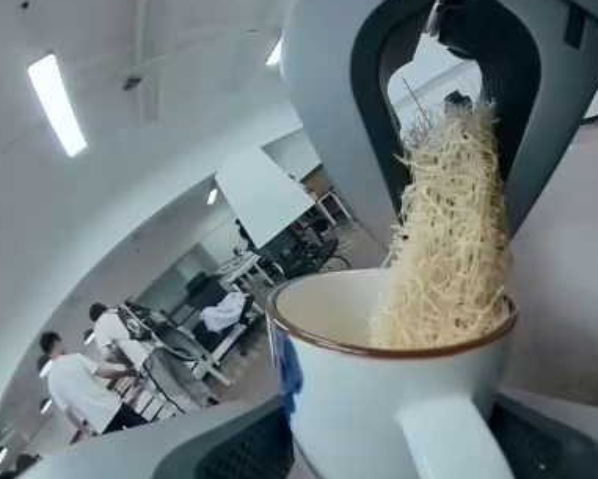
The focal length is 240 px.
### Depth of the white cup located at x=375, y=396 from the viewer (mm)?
39 millimeters.

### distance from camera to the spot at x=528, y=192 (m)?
0.059 meters.

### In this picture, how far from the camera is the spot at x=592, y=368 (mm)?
77 millimeters.

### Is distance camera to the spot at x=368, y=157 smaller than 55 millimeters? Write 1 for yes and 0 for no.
0

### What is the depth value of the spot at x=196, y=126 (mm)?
3776 millimeters.

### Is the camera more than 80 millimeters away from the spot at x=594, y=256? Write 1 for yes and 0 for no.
1

